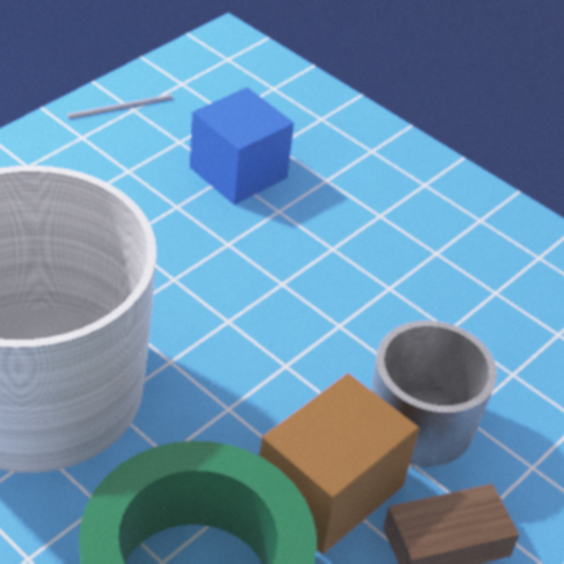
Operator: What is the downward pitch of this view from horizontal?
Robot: ~45 degrees
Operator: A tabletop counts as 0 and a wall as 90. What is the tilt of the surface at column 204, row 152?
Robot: ~90 degrees
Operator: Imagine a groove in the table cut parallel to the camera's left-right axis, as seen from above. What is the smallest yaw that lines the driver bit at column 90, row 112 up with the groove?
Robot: ~24 degrees
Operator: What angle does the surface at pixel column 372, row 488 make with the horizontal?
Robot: ~90 degrees
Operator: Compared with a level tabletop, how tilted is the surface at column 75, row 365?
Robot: ~88 degrees
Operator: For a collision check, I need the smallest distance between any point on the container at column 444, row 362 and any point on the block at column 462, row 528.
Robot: ~0.03 m
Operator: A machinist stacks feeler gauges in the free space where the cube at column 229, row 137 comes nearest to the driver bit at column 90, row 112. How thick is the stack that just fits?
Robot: ~0.07 m
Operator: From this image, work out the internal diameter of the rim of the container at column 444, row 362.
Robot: ~0.06 m
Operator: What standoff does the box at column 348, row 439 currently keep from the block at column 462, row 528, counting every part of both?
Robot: ~0.01 m
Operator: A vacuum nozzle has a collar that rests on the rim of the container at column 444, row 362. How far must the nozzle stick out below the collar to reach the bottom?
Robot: ~0.05 m
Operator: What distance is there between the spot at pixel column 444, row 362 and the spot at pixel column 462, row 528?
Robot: ~0.11 m
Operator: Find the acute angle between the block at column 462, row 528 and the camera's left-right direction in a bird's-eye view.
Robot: ~18 degrees
